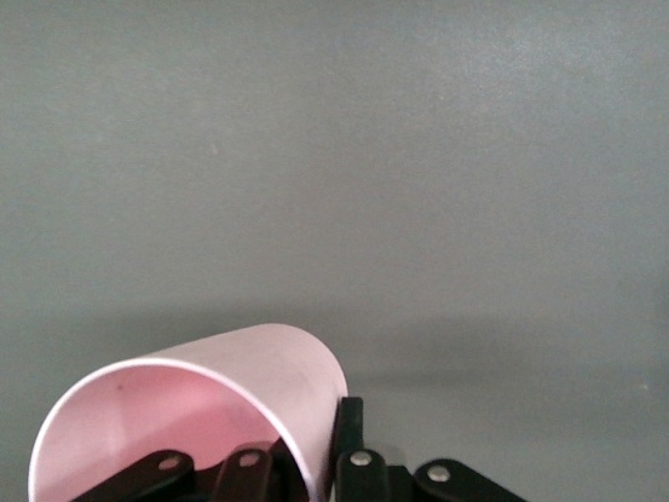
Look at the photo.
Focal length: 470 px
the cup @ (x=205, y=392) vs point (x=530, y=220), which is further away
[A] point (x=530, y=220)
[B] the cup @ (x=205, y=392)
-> [A]
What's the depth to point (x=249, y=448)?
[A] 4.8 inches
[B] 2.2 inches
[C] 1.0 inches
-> [A]
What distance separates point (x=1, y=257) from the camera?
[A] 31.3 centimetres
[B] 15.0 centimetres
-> [A]
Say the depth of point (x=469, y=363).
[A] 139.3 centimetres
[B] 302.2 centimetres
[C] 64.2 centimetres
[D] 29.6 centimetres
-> [D]
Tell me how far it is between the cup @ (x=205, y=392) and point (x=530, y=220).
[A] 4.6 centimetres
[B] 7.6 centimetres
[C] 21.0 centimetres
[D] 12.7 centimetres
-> [C]
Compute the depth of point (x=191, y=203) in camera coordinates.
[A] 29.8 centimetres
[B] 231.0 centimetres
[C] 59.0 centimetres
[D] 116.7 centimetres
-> [A]
